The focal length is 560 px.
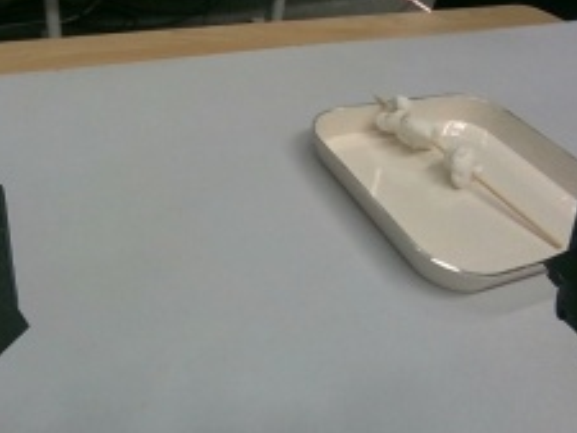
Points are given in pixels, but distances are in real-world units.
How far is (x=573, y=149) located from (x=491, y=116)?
2.50 inches

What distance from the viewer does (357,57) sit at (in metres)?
0.471

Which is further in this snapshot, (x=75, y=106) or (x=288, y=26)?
(x=288, y=26)

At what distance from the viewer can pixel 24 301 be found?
231 mm

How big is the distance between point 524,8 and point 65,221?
63.0cm

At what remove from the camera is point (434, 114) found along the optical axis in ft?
1.304

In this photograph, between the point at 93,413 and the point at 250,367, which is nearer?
the point at 93,413

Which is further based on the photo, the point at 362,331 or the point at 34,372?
the point at 362,331

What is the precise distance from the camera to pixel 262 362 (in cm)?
23.0

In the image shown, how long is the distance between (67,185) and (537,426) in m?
0.244

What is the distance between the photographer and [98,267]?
252 mm

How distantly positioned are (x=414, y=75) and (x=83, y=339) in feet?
1.130

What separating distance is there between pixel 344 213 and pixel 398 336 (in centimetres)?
8.1

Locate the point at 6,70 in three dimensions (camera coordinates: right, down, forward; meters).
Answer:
(-0.219, -0.113, 0.406)

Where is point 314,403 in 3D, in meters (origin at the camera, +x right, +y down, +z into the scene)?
(0.009, 0.072, 0.221)

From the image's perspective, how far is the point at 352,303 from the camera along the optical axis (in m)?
0.263

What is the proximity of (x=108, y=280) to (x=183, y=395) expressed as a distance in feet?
0.219

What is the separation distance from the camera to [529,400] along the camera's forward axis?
240 mm

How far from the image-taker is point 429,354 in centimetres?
24.8

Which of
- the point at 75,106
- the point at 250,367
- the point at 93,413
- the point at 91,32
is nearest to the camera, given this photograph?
the point at 93,413

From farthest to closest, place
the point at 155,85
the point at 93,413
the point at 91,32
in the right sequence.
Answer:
the point at 91,32, the point at 155,85, the point at 93,413

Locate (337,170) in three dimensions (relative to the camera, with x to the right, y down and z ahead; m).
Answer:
(0.027, -0.026, 0.317)

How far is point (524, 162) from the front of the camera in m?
0.376
